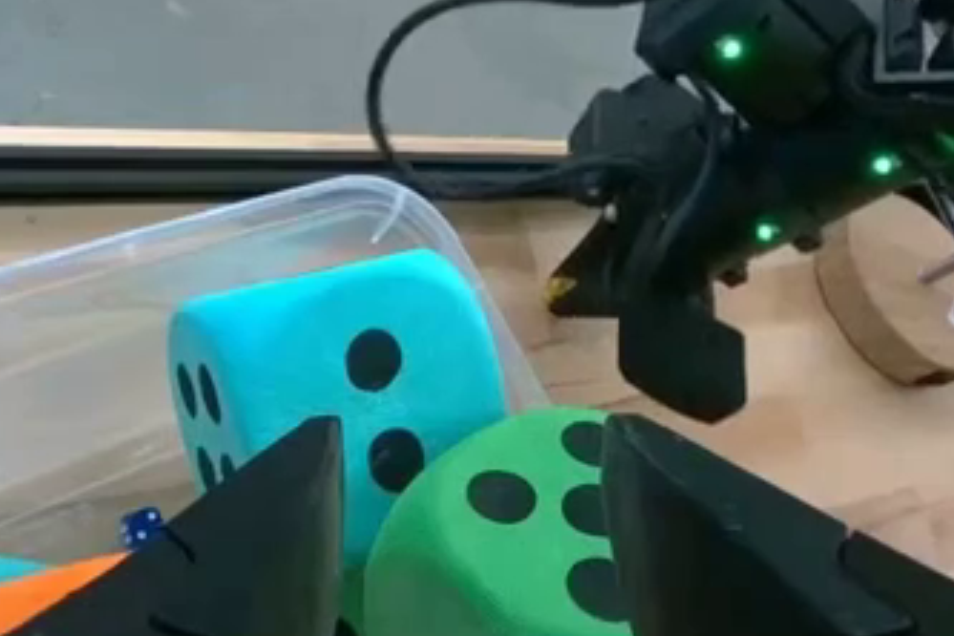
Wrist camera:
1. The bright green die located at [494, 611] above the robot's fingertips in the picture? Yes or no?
No.
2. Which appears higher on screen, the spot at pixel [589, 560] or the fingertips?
The fingertips are higher in the photo.
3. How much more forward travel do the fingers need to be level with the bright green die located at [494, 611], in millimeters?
Estimated 63 millimeters.
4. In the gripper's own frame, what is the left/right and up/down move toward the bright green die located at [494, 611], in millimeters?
The gripper should go 10 millimeters to the right and 75 millimeters down.
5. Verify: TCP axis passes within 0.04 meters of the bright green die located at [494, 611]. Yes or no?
no
